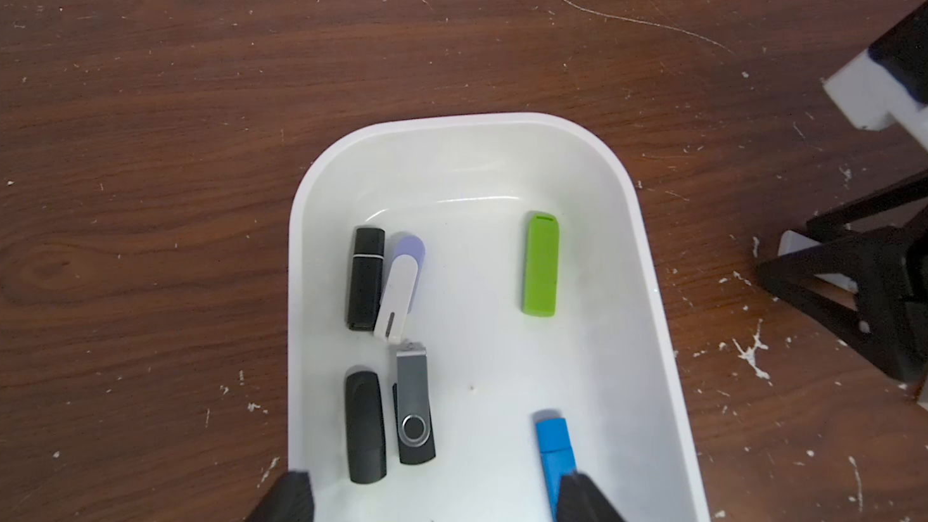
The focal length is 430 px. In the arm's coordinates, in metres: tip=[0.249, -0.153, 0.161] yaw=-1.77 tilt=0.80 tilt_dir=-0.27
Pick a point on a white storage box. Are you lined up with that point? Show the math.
White storage box: pixel (473, 169)
Where the gripper would land if lowered vertically: (420, 422)
Gap right in the picture ~ 0.030 m
Gap up in the picture ~ 0.130 m
Picture right, in the arm's axes = (cos(yaw), sin(yaw)) = (cos(-1.77), sin(-1.77)) = (-0.198, -0.980)
Picture up, in the arm's axes = (-sin(yaw), cos(yaw)) = (0.980, -0.198)
Move = gap right * picture right + gap up * picture up = 0.030 * (-0.198, -0.980) + 0.130 * (0.980, -0.198) = (0.121, -0.055) m
New position = tip + move = (0.249, -0.153) + (0.121, -0.055) = (0.370, -0.208) m
Length of the move = sqrt(0.121**2 + (-0.055)**2) = 0.133 m
Lined up (within 0.02 m)? 0.133 >= 0.02, so no
